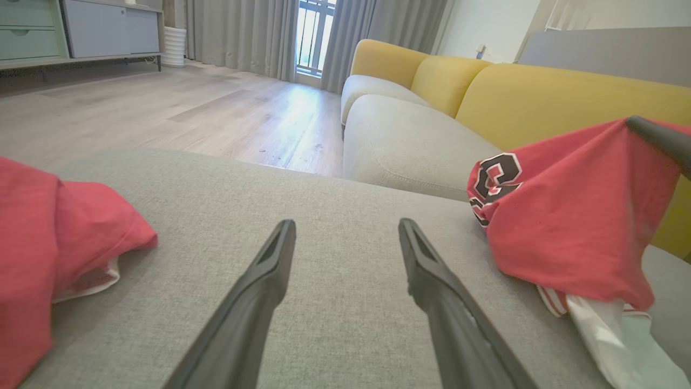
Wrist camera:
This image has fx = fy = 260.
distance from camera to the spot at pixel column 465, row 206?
From the viewpoint of this photo, the spot at pixel column 465, row 206 is 411 mm away.
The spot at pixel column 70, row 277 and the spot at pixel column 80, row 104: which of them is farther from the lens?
Of the spot at pixel column 70, row 277 and the spot at pixel column 80, row 104, the more distant from the viewpoint is the spot at pixel column 80, row 104.
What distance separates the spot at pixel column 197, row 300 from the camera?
The z-distance from the camera to the spot at pixel column 197, row 300 is 175 mm.
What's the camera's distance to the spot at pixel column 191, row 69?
From the viewpoint of this photo, the spot at pixel column 191, row 69 is 2681 mm away.
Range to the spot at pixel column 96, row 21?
The distance between the camera and the spot at pixel column 96, row 21 comes out to 1550 mm.
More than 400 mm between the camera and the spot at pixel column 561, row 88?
yes
